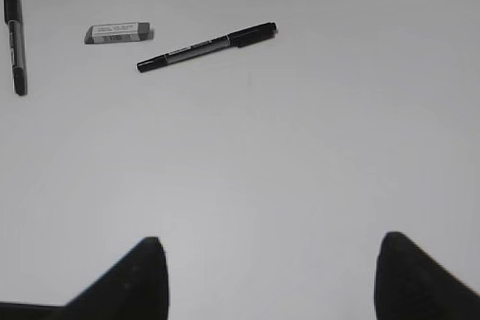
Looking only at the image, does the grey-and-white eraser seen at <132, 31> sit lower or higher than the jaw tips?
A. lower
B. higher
B
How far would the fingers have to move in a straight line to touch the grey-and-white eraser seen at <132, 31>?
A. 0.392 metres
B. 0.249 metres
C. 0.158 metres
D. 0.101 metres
A
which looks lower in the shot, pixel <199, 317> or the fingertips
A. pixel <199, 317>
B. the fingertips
A
